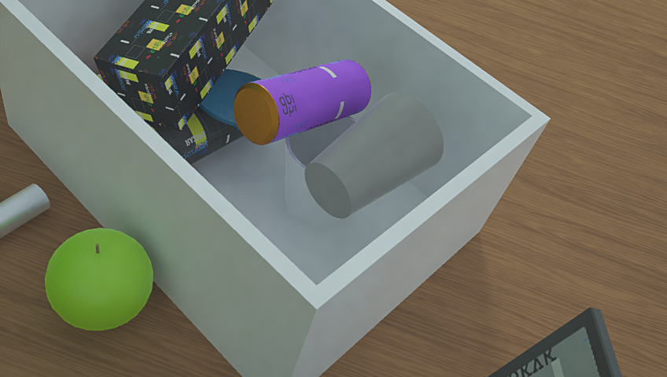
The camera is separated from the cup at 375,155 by 0.539 m.
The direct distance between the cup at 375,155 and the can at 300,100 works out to 0.079 m.
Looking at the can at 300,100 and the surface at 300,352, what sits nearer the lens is the surface at 300,352.
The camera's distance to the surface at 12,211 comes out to 0.581 m.
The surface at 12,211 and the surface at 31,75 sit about 0.120 m from each other.
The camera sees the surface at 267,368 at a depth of 0.509 m.
